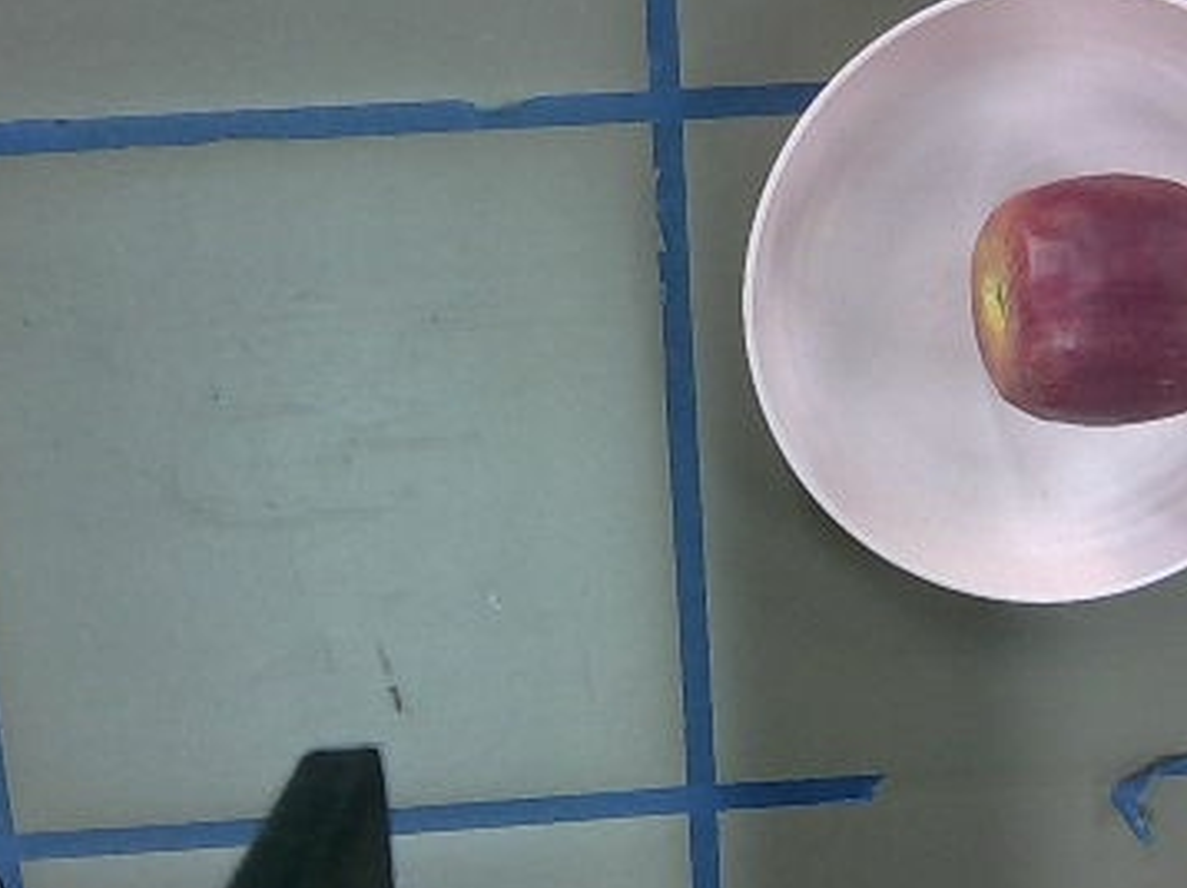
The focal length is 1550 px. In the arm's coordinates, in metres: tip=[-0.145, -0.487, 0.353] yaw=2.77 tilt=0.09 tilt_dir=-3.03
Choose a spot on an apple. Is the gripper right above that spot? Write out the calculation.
Apple: pixel (1109, 299)
Where the gripper would land: (718, 347)
Offset right in the picture: about 0.106 m
Offset up in the picture: about 0.021 m
Picture right, in the arm's axes = (cos(yaw), sin(yaw)) = (cos(2.77), sin(2.77)) = (-0.932, 0.363)
Picture up, in the arm's axes = (-sin(yaw), cos(yaw)) = (-0.363, -0.932)
Move = offset right * picture right + offset up * picture up = 0.106 * (-0.932, 0.363) + 0.021 * (-0.363, -0.932) = (-0.106, 0.019) m
Target = tip + move = (-0.145, -0.487) + (-0.106, 0.019) = (-0.251, -0.468) m
Length of the move = sqrt((-0.106)^2 + 0.019^2) = 0.108 m
Lined up (within 0.02 m)? 0.108 >= 0.02, so no
